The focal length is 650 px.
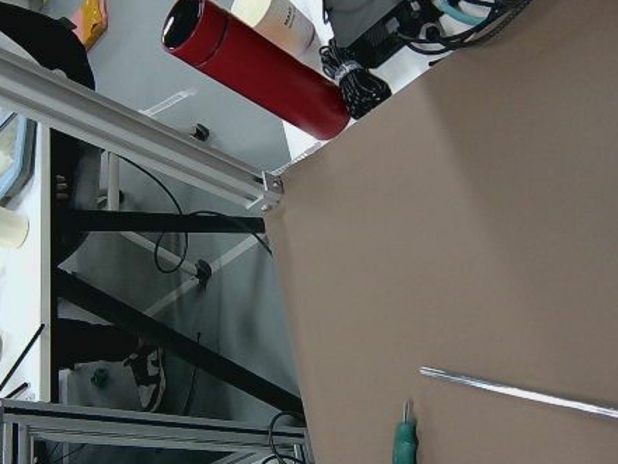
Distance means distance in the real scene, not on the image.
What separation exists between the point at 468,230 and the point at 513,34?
0.558 feet

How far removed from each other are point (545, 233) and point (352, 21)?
0.31 m

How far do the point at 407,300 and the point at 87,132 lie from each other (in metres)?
0.29

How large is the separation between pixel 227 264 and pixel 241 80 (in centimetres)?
135.6

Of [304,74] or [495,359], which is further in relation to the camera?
[304,74]

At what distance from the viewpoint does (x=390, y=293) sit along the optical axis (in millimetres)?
556

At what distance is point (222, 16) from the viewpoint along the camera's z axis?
0.60 meters

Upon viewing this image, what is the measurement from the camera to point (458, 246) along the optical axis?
0.53 meters

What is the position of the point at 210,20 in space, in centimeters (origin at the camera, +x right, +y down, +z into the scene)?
(-8.9, -19.2, 59.1)

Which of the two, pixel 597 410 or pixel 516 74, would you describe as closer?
pixel 597 410

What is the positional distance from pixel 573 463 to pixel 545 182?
0.20 metres

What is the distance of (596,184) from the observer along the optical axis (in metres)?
0.47

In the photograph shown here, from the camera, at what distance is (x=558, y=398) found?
0.44 meters

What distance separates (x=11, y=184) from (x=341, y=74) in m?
0.85

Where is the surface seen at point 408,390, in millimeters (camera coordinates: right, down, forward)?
(78, 125, 517)

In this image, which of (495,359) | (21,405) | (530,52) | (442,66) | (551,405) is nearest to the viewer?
(551,405)

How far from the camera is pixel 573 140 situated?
48.6 cm

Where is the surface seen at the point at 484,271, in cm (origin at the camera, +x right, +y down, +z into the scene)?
(13.4, 3.0, 50.4)

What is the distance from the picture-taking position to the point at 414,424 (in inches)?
19.87

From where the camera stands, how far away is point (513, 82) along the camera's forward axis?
534 millimetres

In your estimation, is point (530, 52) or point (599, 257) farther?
point (530, 52)

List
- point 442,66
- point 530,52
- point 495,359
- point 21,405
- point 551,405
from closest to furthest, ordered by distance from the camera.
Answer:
1. point 551,405
2. point 495,359
3. point 530,52
4. point 442,66
5. point 21,405

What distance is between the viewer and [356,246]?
0.60 meters
